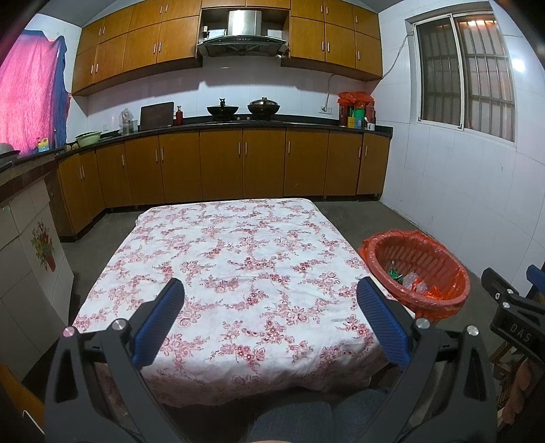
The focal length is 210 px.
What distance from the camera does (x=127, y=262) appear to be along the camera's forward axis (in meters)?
0.365

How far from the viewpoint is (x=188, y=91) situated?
185.0 cm

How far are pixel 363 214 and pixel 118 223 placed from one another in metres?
2.320

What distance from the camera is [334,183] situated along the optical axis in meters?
2.018

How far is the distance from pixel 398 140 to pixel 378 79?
0.844 m

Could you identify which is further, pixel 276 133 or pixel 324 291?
pixel 276 133

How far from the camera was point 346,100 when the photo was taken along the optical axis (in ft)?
6.597

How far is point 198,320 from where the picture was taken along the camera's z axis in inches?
10.43

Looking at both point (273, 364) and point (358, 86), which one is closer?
point (273, 364)

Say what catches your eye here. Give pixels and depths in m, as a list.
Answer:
- floral-clothed table [245, 259]: 0.408 m

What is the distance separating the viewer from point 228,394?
206mm

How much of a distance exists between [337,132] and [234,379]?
2.012m

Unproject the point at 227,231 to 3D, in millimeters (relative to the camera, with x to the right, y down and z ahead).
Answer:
(-107, 21, 508)

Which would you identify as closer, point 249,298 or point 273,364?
point 273,364

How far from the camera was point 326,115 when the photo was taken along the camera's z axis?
220.5 cm

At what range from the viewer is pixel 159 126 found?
189.6 centimetres

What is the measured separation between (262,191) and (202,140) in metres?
0.730

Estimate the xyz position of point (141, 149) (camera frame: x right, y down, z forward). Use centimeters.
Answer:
(-117.2, -66.7, 155.1)
